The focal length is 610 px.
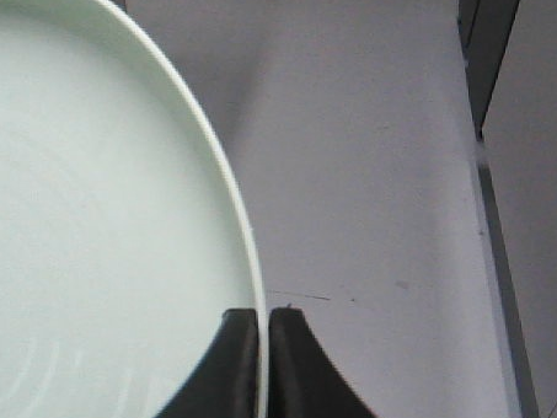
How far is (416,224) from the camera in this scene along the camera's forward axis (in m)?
1.642

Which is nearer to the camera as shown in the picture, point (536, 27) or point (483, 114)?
point (536, 27)

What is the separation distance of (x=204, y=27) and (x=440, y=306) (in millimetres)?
1607

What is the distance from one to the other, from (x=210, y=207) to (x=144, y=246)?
2.1 centimetres

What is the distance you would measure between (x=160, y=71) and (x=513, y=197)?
140.7cm

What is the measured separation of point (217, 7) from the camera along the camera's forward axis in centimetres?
264.7

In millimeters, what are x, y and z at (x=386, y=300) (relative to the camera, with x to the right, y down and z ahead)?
(254, 216, 1440)

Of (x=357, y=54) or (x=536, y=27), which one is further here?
(x=357, y=54)

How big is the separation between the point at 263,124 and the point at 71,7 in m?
1.858

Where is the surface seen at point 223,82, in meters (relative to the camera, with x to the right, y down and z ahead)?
(-0.201, -0.456, 2.178)

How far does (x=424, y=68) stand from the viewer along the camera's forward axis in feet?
7.496

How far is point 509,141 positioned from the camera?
149.9 centimetres

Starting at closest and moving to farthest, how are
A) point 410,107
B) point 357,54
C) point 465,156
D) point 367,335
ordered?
1. point 367,335
2. point 465,156
3. point 410,107
4. point 357,54

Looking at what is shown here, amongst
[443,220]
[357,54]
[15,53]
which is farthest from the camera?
[357,54]

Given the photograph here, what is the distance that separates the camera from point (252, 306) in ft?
0.398

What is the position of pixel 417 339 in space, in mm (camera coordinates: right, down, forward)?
(306, 290, 1358)

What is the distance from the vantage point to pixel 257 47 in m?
2.384

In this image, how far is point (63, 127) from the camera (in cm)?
15.4

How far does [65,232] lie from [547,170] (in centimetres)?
120.5

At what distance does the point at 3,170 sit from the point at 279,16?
257.3 centimetres

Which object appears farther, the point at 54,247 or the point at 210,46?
the point at 210,46

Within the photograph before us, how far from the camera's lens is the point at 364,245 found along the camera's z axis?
5.178 ft

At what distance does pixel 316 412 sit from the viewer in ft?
0.263
